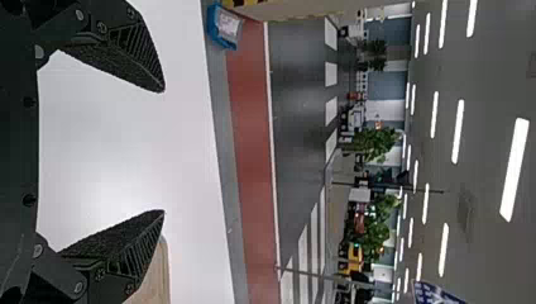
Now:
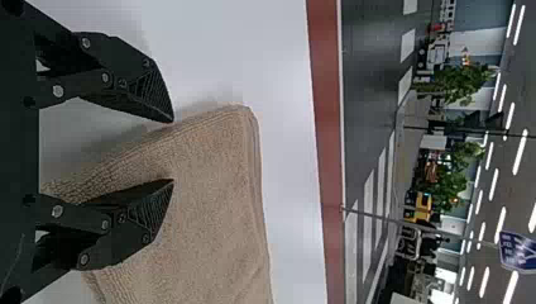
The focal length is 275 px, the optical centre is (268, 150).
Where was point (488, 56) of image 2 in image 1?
[395, 121]
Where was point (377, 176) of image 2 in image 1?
[310, 232]
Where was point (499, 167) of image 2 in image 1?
[413, 217]
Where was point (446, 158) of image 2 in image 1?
[372, 209]
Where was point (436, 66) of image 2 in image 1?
[356, 129]
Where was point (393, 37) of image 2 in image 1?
[318, 104]
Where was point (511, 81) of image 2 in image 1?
[414, 142]
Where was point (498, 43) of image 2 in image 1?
[401, 112]
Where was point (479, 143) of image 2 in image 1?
[396, 195]
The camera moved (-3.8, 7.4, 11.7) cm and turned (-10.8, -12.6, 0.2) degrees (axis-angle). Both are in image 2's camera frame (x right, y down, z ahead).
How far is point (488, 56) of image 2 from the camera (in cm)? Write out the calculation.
In image 1: (395, 121)
Lens distortion: small
Corrected for the turn = (395, 121) rotated by (10.8, 12.6, -0.2) degrees = (486, 58)
Disparity in x = 486 − 488 = -2 px, too small to triangulate
Estimated depth ≈ 1148.9 cm
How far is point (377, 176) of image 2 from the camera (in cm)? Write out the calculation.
In image 1: (310, 232)
Lens distortion: small
Corrected for the turn = (310, 232) rotated by (10.8, 12.6, -0.2) degrees = (373, 181)
Disparity in y = 181 − 176 = 5 px, too small to triangulate
Estimated depth ≈ 510.3 cm
